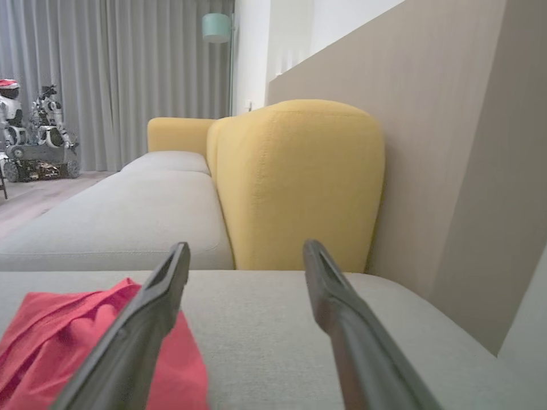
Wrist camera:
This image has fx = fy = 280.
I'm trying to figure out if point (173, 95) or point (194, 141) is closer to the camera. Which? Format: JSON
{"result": "point (194, 141)"}
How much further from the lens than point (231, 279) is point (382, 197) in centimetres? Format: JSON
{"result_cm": 24}
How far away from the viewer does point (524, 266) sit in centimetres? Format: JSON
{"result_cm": 60}
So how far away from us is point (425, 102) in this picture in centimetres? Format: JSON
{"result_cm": 58}
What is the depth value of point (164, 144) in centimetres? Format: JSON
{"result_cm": 278}
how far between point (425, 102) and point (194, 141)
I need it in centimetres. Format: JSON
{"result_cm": 248}
